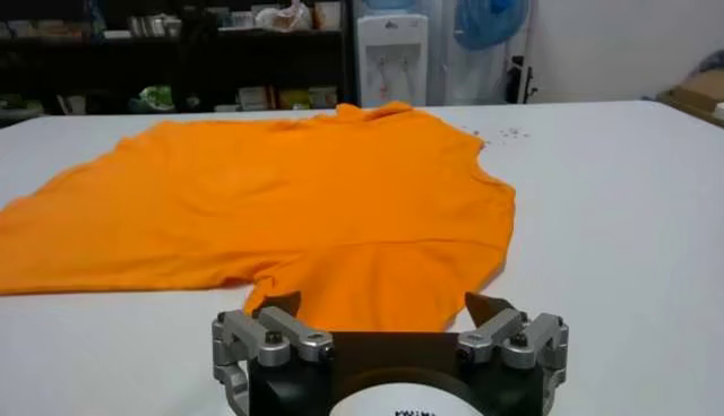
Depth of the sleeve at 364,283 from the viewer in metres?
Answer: I'd say 0.28 m.
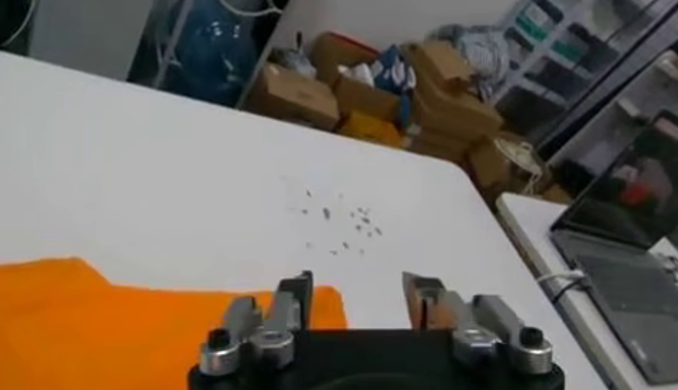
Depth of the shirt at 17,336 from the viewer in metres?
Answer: I'd say 0.28 m.
